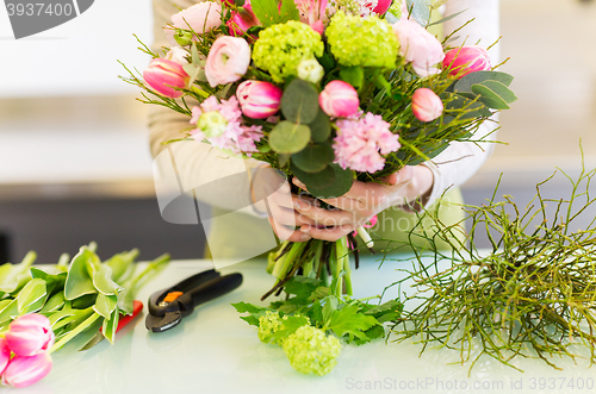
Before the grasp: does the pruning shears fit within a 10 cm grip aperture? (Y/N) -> Y
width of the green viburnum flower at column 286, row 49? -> It measures about 6.9 cm.
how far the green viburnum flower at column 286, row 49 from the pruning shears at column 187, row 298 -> Close to 42.2 cm.
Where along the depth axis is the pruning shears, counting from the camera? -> Somewhere near 80.9 cm.
